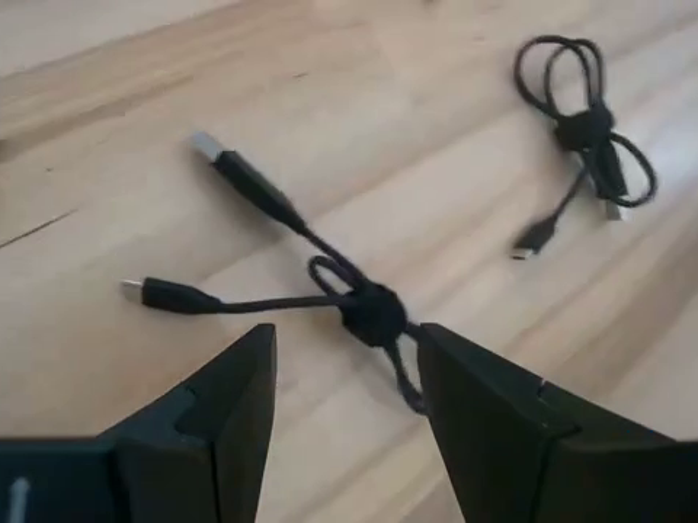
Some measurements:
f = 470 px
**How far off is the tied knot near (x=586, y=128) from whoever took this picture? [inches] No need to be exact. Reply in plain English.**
Its depth is about 9 in.

